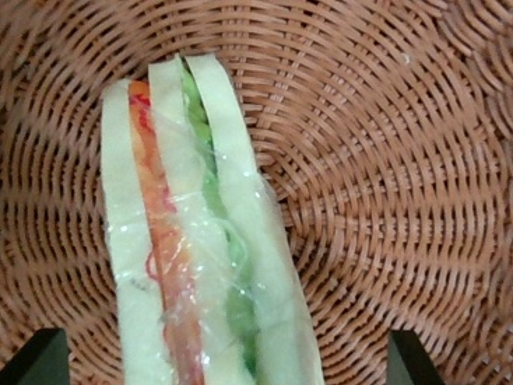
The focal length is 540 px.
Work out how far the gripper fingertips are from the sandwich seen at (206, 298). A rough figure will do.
That's about 1 in.
